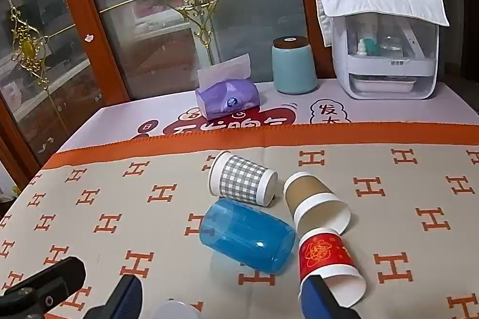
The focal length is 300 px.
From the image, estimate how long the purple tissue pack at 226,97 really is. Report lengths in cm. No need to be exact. ~14 cm
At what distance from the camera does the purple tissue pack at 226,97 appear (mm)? ~650 mm
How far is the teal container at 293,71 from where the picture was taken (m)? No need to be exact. ~0.65 m
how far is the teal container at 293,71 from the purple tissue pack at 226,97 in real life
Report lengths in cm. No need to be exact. ~18 cm
